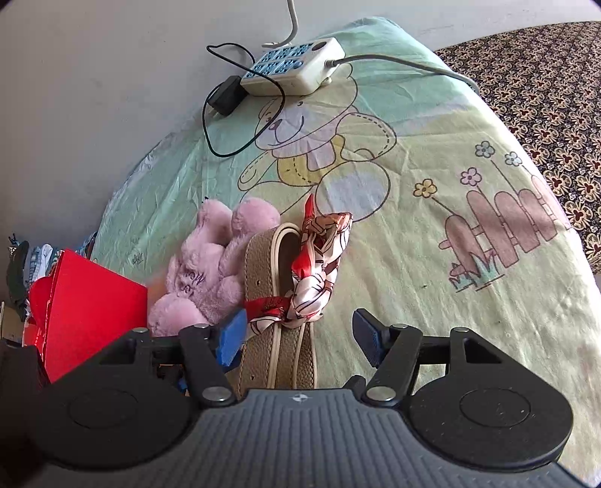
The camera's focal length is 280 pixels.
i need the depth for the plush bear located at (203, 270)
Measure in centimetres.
Around 21.2 cm
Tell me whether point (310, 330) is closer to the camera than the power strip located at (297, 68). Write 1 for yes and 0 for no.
1
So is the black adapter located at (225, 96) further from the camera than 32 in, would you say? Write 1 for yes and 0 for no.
0
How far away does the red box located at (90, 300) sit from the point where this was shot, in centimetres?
Around 23.5 cm
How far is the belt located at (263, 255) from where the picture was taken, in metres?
Around 0.185 m
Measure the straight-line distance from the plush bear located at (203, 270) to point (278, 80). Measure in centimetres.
Around 25.4 cm
